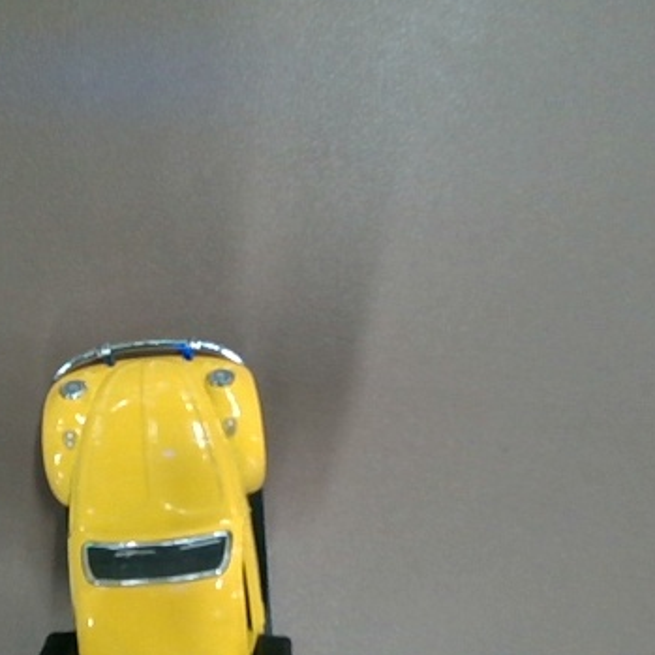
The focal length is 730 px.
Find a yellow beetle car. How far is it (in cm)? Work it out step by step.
Location: (156, 562)
Edge pixels: (71, 585), (262, 567)
Span in pixels = √((262 - 71)² + (585 - 567)²) = 192 px
True span ≈ 3.7 cm
Distance = focal length · true span / span in pixels = 730 · 3.7 / 192 = 14.1 cm
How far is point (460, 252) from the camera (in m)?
0.16
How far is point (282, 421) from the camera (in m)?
0.17
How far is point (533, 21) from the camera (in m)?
0.15
